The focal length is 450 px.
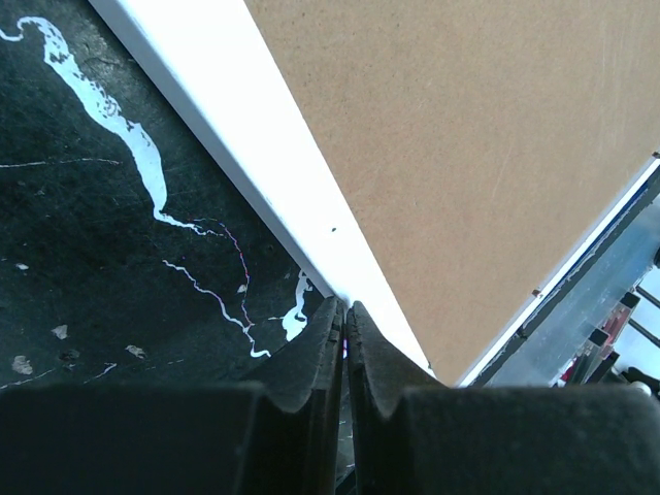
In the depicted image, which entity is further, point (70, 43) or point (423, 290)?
point (423, 290)

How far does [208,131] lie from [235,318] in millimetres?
77

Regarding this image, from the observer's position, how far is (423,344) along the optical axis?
229 millimetres

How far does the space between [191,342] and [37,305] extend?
0.163 ft

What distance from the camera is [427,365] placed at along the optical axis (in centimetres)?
22.7

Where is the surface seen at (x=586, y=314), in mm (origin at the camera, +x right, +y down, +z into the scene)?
(385, 100, 646)

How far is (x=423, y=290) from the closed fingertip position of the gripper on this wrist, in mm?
63

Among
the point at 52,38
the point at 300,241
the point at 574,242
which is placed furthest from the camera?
the point at 574,242

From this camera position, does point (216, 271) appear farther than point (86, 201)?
Yes

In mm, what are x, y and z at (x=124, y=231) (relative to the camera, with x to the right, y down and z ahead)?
(-51, -4, 114)

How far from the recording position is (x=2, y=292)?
0.337 feet

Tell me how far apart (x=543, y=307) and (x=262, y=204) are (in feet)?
1.292

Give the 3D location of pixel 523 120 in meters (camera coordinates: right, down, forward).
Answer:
(0.081, -0.053, 0.182)

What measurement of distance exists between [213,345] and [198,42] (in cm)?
10.3

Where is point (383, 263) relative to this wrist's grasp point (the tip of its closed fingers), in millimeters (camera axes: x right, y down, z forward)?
(16, -13, 21)

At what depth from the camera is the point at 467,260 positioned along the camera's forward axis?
0.214 m

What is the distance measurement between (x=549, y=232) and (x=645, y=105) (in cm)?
10.1

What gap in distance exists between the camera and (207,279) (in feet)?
0.459

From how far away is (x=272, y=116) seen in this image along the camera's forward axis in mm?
104

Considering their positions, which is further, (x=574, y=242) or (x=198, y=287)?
(x=574, y=242)

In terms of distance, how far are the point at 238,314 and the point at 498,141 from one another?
0.402 feet

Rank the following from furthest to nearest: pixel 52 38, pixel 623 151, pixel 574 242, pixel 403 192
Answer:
pixel 574 242 → pixel 623 151 → pixel 403 192 → pixel 52 38

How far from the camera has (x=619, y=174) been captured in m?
0.306

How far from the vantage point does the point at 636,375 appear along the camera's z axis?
209.4 centimetres

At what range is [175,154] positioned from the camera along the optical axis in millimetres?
112

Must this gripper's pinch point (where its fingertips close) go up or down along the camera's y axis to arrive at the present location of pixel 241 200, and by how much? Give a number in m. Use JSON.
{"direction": "up", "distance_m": 0.033}

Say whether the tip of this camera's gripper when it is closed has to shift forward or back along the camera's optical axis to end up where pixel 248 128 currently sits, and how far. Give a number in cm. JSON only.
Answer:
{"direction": "back", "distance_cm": 4.8}
